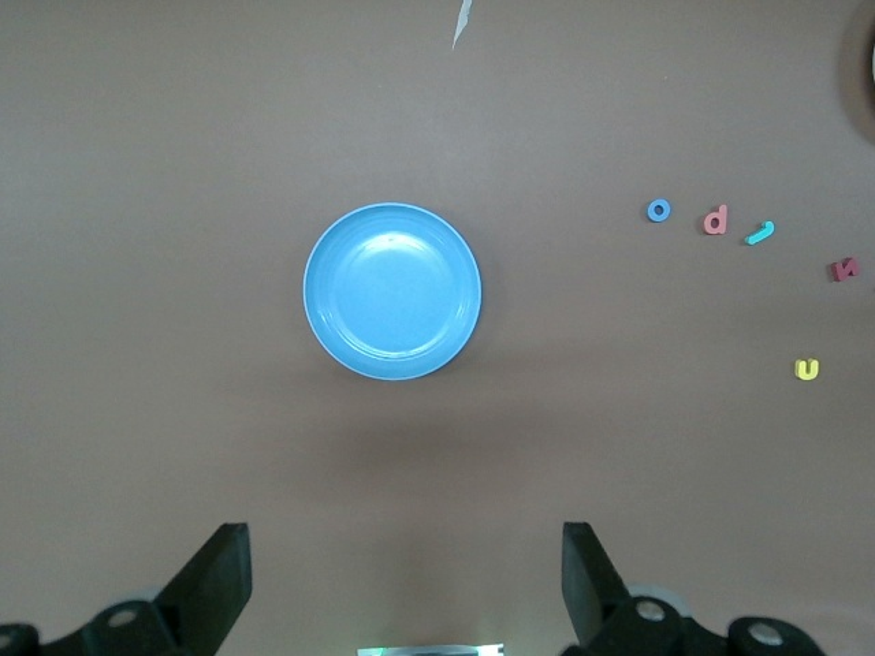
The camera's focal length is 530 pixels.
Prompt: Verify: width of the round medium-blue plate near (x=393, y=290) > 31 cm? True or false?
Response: false

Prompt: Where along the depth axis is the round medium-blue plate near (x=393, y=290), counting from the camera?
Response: around 60.2 cm

